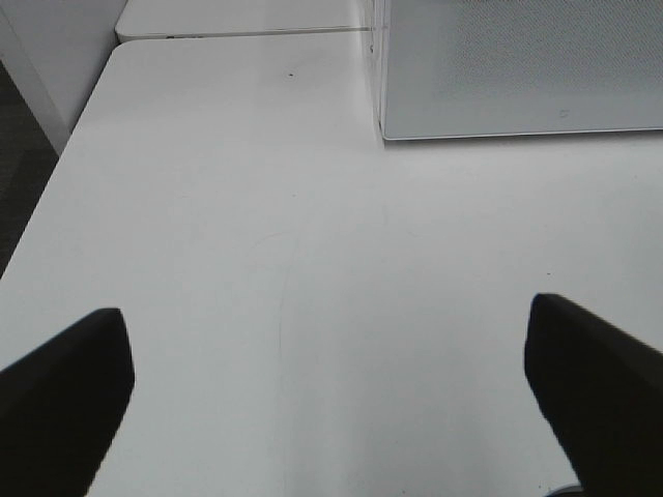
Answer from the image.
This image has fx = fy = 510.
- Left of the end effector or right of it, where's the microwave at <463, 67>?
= right
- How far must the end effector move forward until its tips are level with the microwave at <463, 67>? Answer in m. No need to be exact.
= 0.39
